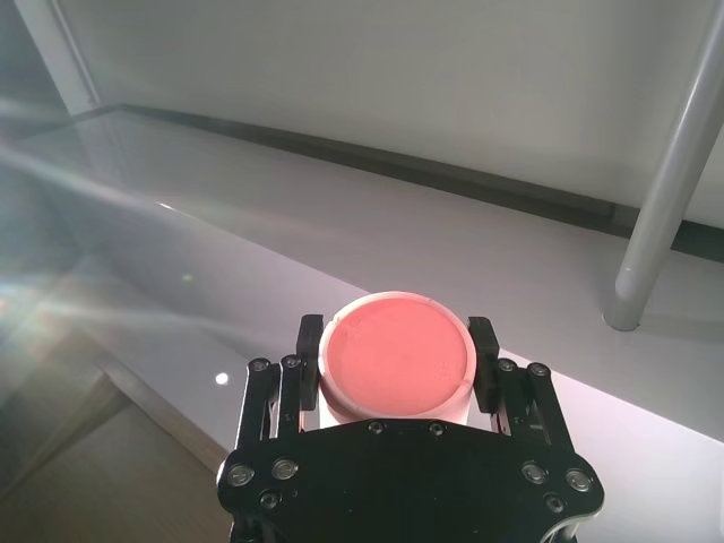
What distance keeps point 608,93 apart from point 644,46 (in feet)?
0.254

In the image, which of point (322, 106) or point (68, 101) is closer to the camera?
point (322, 106)

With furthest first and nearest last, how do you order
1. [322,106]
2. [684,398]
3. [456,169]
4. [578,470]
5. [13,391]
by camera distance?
[13,391] → [322,106] → [456,169] → [684,398] → [578,470]

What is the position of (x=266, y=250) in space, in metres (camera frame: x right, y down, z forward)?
(-0.201, -0.053, 0.913)

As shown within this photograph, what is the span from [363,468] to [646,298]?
653 millimetres

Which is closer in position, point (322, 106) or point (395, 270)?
point (395, 270)

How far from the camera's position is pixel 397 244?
2.874 feet

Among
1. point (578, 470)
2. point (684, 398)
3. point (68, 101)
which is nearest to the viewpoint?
point (578, 470)

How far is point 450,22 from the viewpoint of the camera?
789 mm

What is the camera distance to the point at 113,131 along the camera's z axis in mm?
1542

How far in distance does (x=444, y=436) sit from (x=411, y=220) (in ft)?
2.748

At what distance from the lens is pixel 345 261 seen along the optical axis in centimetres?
85.2

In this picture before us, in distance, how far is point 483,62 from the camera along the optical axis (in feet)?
2.616

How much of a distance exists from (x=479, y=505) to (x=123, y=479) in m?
1.478

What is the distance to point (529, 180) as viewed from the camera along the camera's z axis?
881 millimetres

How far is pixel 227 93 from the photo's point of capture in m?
1.276

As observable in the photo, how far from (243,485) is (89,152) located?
1.623 meters

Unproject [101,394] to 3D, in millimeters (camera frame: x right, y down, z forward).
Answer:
(-893, 399, 1499)

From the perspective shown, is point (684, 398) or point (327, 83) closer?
point (684, 398)

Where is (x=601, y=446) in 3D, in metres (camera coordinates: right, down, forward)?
(0.338, 0.242, 0.631)

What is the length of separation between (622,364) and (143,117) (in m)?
1.713

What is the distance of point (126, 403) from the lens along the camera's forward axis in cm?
146.6

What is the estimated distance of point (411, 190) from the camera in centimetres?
103.3
